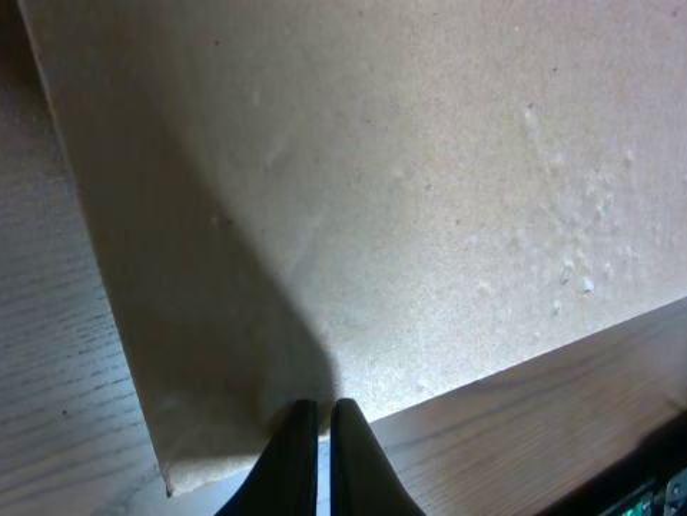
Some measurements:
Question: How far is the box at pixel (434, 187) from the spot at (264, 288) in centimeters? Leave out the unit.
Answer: 4

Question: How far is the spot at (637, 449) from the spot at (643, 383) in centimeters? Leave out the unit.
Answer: 7

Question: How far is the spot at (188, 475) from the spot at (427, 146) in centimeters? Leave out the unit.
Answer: 8

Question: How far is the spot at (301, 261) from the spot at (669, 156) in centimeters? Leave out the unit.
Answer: 11

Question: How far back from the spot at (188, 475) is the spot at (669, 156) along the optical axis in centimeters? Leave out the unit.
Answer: 4

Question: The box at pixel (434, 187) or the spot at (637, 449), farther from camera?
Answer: spot at (637, 449)

